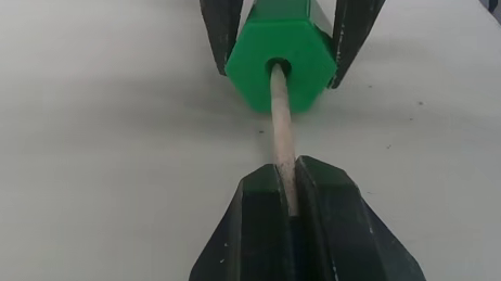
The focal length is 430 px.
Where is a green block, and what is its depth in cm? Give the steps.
Pixel: (287, 27)
Endpoints: (232, 50), (330, 50)
Apparent size = 330 - 232 = 98 px
Actual size ~ 2.5 cm
Depth = focal length * actual size / apparent size = 430 * 2.5 / 98 = 11.0 cm
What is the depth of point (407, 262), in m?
0.067
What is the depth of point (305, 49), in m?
0.109
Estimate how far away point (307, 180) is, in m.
0.082
